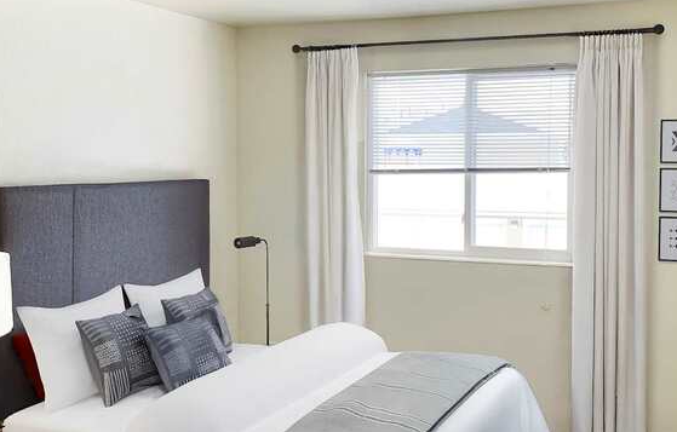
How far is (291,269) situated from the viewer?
5654 mm

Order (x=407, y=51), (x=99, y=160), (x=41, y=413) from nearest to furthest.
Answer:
(x=41, y=413), (x=99, y=160), (x=407, y=51)

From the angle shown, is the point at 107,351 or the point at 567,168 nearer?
the point at 107,351

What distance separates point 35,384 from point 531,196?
9.61 feet

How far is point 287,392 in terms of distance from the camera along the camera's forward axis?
3.65 m

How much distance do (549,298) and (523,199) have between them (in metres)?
0.61

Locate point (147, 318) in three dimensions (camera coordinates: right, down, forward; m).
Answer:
(-0.95, 0.51, 4.29)

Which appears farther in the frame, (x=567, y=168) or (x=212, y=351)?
(x=567, y=168)

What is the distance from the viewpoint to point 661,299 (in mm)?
4719

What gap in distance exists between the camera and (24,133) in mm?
3982

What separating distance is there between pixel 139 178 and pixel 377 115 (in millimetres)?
1560

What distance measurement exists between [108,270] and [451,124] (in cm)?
222

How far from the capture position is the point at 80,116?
14.3ft

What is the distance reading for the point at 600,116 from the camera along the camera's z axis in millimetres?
4764

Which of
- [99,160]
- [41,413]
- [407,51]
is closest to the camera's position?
[41,413]

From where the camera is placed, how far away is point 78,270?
4.16 meters

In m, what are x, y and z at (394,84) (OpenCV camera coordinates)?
(0.35, -0.83, 5.40)

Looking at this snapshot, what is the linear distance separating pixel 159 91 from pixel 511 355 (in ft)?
8.44

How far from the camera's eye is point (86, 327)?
3782 millimetres

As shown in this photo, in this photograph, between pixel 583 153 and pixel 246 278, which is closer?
pixel 583 153

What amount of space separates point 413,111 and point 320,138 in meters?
0.61

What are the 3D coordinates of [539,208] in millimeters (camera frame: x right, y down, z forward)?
(1193, -43, 5087)

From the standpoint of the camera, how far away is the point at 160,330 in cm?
390
